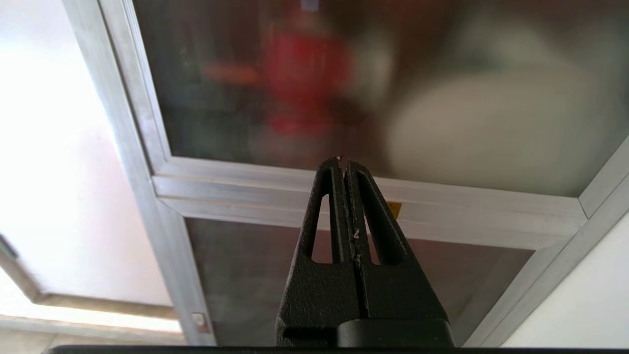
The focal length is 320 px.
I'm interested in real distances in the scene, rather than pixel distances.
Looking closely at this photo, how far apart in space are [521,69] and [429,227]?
0.787ft

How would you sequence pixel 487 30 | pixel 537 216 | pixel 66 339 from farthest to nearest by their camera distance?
pixel 66 339 > pixel 537 216 > pixel 487 30

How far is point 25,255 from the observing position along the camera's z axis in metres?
0.94

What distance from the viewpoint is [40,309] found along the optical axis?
105.8 centimetres

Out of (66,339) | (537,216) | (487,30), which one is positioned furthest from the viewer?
(66,339)

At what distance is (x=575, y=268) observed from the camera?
1.636ft

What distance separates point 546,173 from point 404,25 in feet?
0.90

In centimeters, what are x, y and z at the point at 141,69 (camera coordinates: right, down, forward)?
(-20.2, -12.6, 36.1)

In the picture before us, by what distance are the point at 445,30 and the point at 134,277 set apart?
1045 mm

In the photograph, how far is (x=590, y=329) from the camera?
0.46m

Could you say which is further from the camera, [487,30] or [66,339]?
[66,339]

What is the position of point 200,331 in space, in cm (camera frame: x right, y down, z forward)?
(-26.0, 33.9, 70.1)

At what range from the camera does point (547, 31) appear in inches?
12.22

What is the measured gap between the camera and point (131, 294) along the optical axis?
102.1 cm

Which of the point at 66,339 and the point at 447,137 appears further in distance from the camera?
the point at 66,339

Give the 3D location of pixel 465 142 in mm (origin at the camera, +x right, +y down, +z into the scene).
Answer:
(182, -44, 392)

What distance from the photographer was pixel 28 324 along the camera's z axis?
3.623 ft

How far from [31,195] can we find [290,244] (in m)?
0.72

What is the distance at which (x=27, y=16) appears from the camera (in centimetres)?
53.6

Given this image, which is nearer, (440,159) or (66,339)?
(440,159)

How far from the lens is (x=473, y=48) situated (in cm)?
32.5

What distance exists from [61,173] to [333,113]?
715mm

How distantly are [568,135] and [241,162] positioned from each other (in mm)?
409
